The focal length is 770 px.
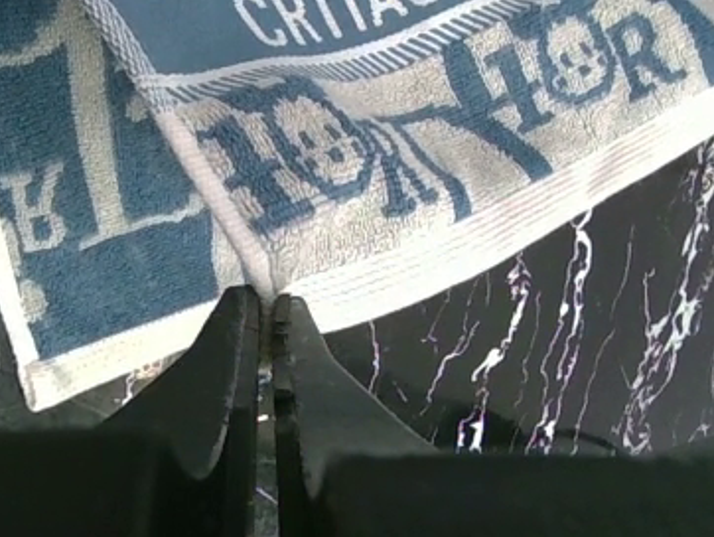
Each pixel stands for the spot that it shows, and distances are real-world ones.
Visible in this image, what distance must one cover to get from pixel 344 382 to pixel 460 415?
285 mm

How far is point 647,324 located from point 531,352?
0.118m

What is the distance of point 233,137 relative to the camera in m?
0.157

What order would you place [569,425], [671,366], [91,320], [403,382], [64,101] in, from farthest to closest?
1. [671,366]
2. [569,425]
3. [403,382]
4. [91,320]
5. [64,101]

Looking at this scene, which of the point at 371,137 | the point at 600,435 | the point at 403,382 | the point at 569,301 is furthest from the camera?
the point at 600,435

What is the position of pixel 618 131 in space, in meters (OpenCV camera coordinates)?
(0.071, -0.038, 0.215)

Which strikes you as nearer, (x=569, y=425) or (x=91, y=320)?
(x=91, y=320)

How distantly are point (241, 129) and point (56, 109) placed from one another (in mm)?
74

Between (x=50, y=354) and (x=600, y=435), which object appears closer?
(x=50, y=354)

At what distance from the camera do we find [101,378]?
0.233 m

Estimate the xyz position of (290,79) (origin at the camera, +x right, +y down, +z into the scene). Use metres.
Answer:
(-0.016, -0.044, 0.177)

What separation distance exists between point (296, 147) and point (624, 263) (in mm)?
320

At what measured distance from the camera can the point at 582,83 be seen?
217 mm

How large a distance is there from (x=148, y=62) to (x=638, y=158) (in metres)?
0.136

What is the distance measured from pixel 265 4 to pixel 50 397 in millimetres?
130

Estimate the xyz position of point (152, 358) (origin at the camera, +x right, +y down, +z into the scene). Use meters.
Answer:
(-0.066, 0.029, 0.244)

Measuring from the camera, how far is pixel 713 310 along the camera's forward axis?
54.1cm

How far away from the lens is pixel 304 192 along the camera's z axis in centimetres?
15.8

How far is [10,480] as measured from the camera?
33mm

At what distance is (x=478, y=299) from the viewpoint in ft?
1.178

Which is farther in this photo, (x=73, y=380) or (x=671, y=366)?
(x=671, y=366)

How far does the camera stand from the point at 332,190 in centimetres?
16.2

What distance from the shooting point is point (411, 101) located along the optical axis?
19.6cm
